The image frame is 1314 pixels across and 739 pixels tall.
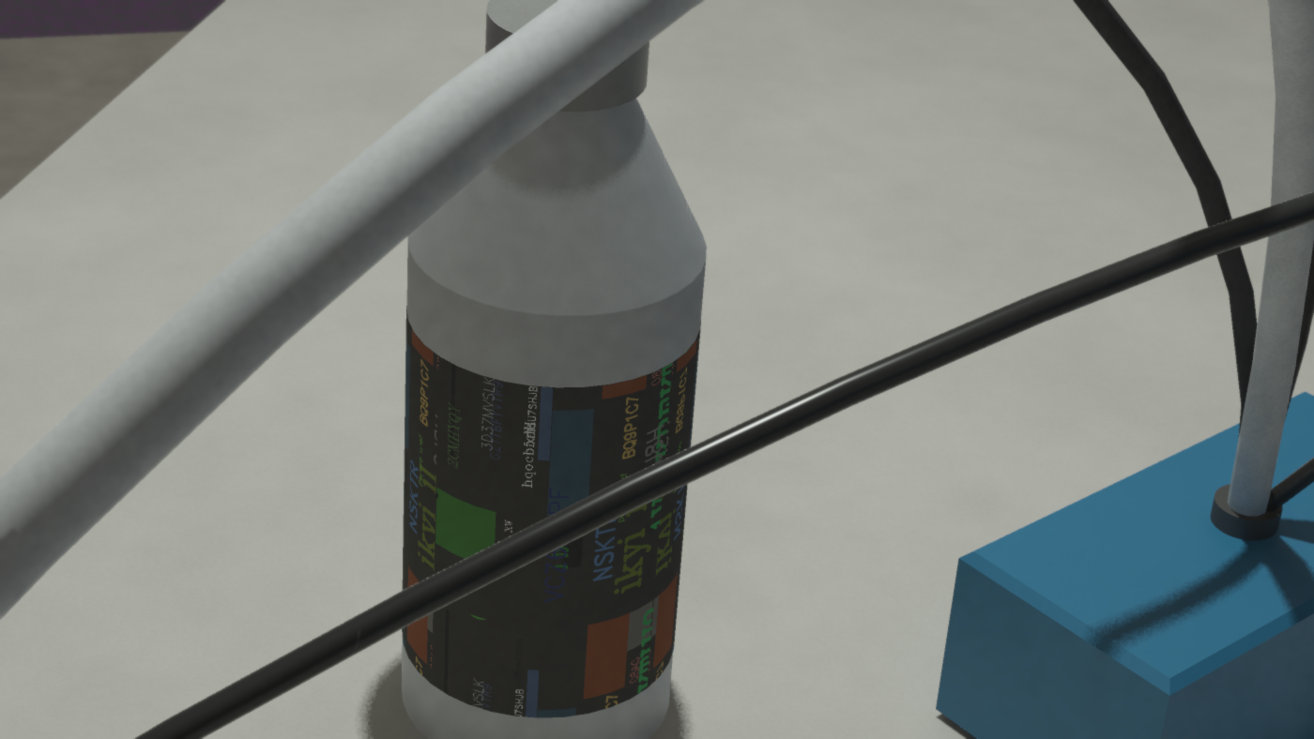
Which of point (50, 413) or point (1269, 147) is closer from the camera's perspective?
point (50, 413)

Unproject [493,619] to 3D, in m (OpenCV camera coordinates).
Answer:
(-0.032, 0.049, 0.490)

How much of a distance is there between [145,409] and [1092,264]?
53.8cm

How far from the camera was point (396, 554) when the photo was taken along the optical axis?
0.572 meters

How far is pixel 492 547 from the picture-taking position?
304mm

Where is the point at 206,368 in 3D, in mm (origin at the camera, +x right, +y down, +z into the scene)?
(-38, 0, 210)

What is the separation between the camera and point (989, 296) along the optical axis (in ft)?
2.287

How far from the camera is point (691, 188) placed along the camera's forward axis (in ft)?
2.441

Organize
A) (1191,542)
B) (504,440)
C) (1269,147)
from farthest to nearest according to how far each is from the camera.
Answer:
1. (1269,147)
2. (1191,542)
3. (504,440)

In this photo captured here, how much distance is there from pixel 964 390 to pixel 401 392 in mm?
146

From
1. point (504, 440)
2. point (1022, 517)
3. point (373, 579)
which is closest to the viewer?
point (504, 440)

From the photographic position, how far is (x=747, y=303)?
685 millimetres

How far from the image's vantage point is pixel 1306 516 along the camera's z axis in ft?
1.741

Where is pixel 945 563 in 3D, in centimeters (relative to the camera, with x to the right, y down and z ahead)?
(6.7, 4.5, 58.3)

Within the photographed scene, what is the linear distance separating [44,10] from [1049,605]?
2527 millimetres

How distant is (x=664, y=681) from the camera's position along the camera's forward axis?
1.705 ft

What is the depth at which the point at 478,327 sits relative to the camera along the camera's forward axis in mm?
459

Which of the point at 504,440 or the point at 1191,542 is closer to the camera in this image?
the point at 504,440

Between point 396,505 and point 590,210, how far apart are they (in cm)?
15.7

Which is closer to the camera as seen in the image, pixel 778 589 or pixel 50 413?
pixel 778 589

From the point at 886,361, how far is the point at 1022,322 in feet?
0.068

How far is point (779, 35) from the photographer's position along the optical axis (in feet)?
2.784

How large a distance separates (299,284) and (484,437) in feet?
0.842
